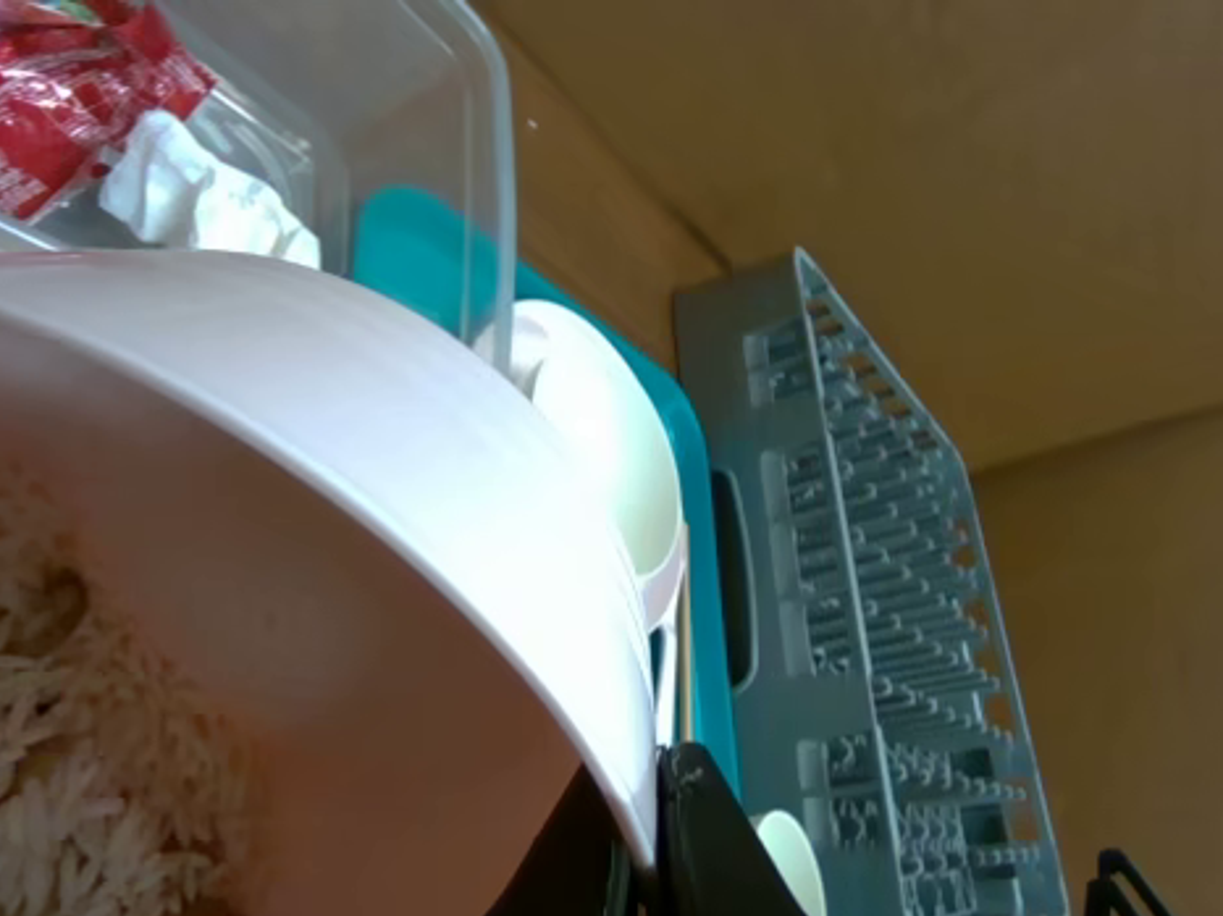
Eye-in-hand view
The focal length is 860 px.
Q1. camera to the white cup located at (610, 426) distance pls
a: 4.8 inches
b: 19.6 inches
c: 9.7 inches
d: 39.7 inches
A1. b

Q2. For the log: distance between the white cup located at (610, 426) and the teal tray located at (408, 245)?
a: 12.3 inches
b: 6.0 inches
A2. b

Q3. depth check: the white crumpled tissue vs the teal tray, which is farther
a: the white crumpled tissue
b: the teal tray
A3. b

